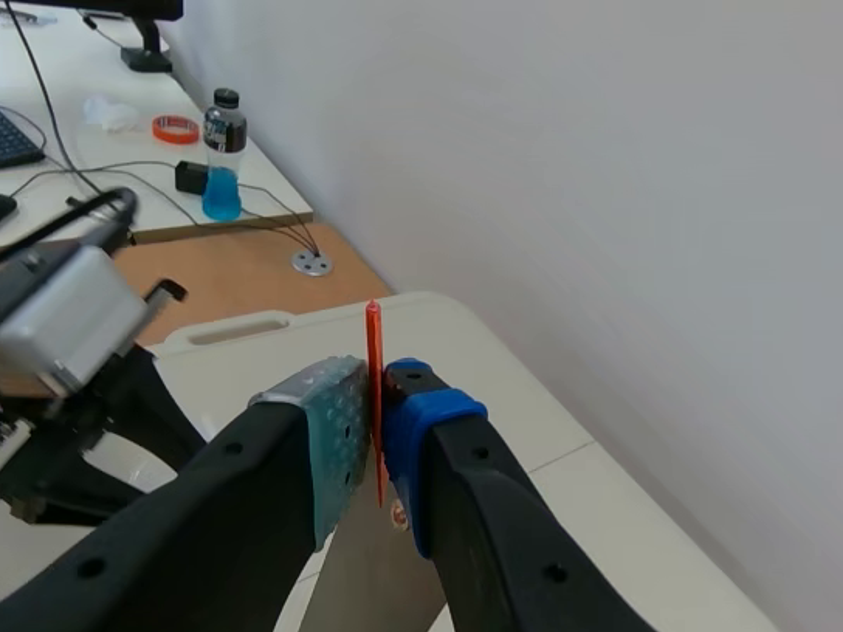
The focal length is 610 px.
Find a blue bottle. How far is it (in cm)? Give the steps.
Pixel: (227, 130)
Edge pixels: (225, 89), (225, 220)
Apparent size = 220 − 89 = 131 px
True size ≈ 22.7 cm
Distance = focal length × true size ÷ apparent size = 610 × 22.7 ÷ 131 = 105.7 cm
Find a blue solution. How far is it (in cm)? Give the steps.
Pixel: (223, 205)
Edge pixels: (222, 168), (222, 220)
Apparent size = 220 − 168 = 52 px
True size ≈ 9.2 cm
Distance = focal length × true size ÷ apparent size = 610 × 9.2 ÷ 52 = 107.9 cm
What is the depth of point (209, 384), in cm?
54.8
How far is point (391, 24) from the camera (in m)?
0.92
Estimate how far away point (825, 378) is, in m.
0.56
